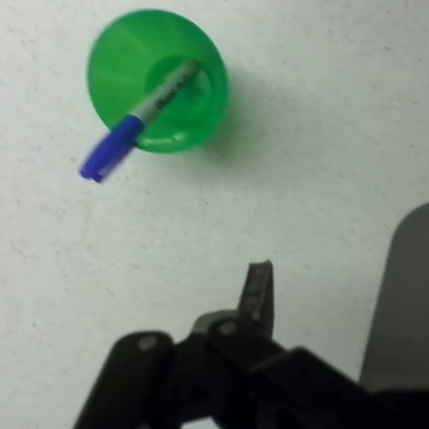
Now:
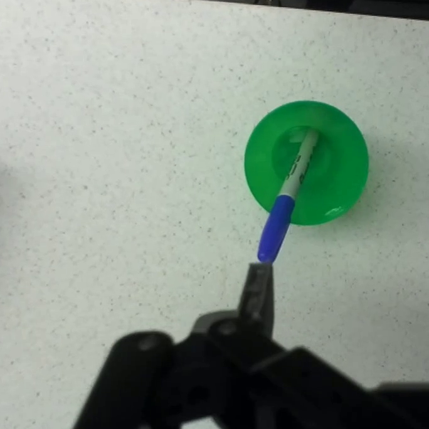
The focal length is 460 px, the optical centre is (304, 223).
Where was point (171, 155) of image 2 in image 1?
[33, 70]
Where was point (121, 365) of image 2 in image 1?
on the gripper
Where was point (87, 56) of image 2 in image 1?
out of view
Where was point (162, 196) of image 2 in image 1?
[20, 115]
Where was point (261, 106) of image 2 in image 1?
hidden
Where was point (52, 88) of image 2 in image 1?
out of view
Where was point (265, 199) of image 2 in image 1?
[113, 119]
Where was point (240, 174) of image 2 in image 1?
hidden
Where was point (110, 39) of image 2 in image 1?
out of view
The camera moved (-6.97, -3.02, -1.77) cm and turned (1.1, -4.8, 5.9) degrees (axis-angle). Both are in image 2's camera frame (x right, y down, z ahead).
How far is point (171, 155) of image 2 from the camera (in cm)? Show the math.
Same point in image 1: (33, 70)
Lens distortion: small
Without the rotation = (33, 70) rotated by (-1.1, 4.8, -5.9) degrees = (71, 112)
Shift in x = 71 - 171 = -100 px
Pixels from centre = 71 - 304 = -233 px
Depth = (focal length · move right - pixels from centre · move ahead) / shift = (460 · (-6.97) - (-233) · (-1.77)) / (-100) = (-3206.2 - 412.41) / (-100) = -3618.61 / (-100) = 36.2 cm
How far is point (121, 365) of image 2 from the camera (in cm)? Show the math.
Same point in image 1: it moves with the camera, so can't triangulate
Depth by eye ≈ 10.1 cm
